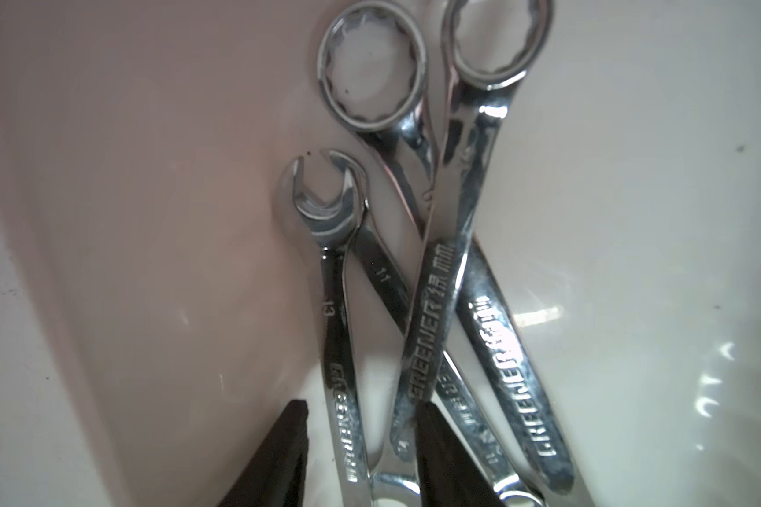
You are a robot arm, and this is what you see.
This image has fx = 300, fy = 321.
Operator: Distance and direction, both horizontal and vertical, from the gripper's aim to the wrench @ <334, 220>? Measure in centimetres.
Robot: left: 0.8, up: 5.4
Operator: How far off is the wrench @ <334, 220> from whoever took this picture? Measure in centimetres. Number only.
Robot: 9.5
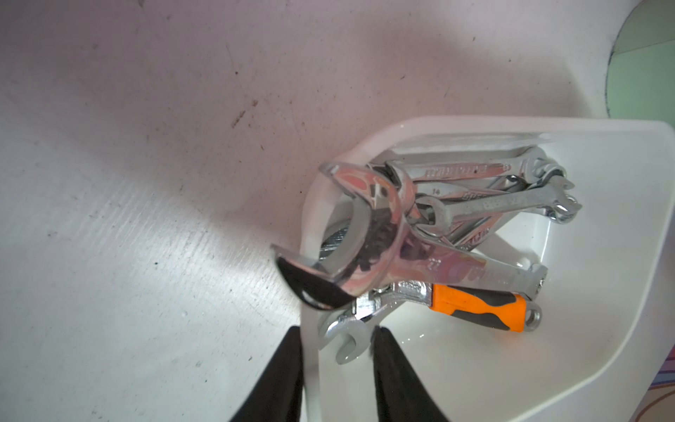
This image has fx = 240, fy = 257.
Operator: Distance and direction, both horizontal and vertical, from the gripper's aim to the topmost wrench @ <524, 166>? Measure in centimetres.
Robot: right: 13.6, up: 3.6
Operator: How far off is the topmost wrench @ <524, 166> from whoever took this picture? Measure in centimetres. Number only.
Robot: 17.1
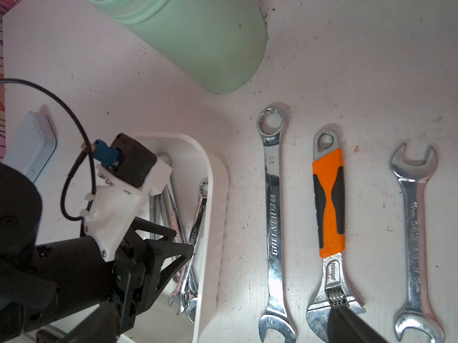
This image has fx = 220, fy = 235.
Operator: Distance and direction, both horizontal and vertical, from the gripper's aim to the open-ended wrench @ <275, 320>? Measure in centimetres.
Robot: right: 5.3, down: 14.7
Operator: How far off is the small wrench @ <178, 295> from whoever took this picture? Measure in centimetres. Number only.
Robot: 32.1
